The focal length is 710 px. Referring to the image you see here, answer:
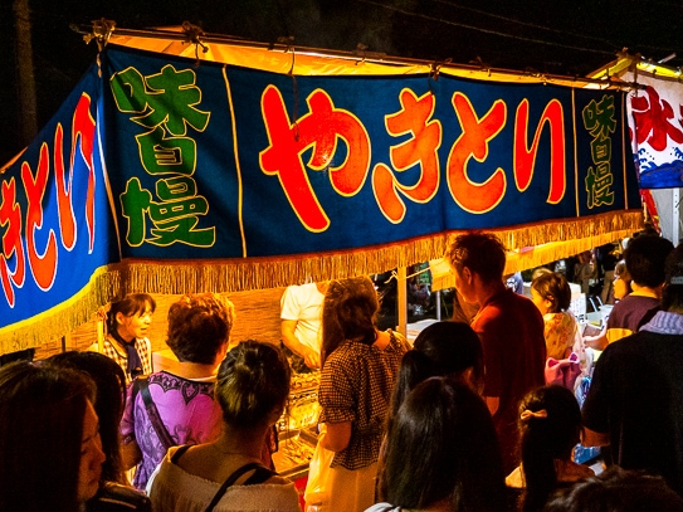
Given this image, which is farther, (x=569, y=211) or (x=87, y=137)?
(x=569, y=211)

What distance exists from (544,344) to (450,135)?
1485 millimetres

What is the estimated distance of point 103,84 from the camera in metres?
3.30

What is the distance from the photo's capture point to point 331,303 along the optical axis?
3884mm

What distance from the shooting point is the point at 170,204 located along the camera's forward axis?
351 centimetres

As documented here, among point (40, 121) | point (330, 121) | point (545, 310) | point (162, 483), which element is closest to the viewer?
point (162, 483)

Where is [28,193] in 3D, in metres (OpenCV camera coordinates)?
(-1.74, -0.35, 4.13)

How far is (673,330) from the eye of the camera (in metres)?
2.82

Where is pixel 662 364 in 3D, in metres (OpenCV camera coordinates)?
(1.33, 0.45, 2.81)

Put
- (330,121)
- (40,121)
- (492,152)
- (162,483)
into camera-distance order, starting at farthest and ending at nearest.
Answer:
(40,121)
(492,152)
(330,121)
(162,483)

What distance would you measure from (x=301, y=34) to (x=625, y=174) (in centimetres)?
1312

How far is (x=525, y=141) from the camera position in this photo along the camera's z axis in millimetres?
5009

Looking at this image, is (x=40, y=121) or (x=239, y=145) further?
(x=40, y=121)

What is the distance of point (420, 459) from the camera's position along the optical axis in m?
2.07

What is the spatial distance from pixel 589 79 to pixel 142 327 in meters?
3.96

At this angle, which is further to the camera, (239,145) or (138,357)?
(138,357)

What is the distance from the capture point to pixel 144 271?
338cm

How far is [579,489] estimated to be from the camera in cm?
157

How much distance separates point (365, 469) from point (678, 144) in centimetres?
471

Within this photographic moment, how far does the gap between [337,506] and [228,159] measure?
1.97 meters

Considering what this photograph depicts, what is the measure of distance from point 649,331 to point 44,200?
313 cm

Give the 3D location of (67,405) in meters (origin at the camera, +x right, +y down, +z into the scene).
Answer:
(-0.69, 0.38, 1.84)

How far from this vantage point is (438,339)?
317 cm
